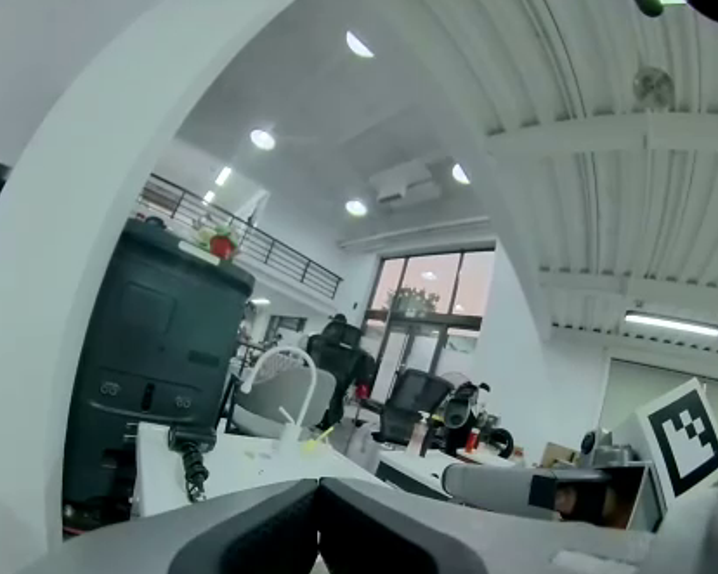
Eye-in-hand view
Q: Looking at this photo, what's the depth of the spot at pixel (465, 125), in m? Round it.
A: approx. 1.6 m
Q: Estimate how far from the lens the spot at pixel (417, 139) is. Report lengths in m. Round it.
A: approx. 5.0 m
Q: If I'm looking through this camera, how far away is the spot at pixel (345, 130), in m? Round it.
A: approx. 5.1 m
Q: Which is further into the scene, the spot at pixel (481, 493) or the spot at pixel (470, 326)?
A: the spot at pixel (470, 326)
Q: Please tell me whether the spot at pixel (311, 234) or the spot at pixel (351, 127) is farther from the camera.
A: the spot at pixel (311, 234)
